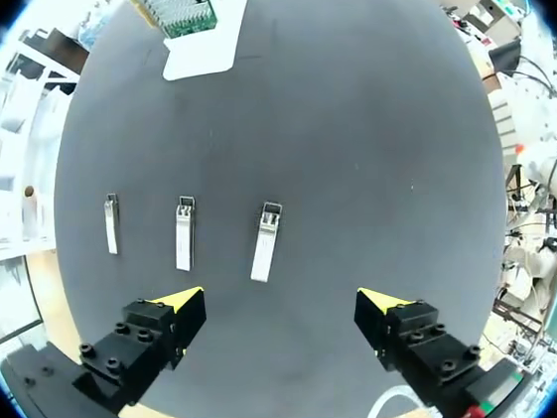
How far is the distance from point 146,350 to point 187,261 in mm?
127

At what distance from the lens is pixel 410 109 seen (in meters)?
0.16

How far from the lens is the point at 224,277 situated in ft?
0.56

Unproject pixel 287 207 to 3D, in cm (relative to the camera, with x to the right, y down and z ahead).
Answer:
(0.7, -0.2, 16.8)

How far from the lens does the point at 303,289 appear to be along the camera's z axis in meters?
0.17

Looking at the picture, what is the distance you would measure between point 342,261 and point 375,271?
35 millimetres

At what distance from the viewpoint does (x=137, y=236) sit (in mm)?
174

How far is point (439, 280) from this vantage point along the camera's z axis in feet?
0.53

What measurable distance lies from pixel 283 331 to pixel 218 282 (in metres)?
0.07

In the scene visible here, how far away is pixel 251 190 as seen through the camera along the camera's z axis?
169 mm

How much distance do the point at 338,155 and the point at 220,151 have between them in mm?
99

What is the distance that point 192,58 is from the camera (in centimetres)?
16.8

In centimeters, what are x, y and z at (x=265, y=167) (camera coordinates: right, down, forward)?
(-1.1, -3.4, 16.9)

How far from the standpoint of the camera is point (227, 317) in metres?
0.17

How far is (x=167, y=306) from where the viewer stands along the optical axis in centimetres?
7.2

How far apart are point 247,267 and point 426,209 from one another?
0.573 ft

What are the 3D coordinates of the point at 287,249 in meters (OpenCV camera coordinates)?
(0.007, 0.033, 0.168)
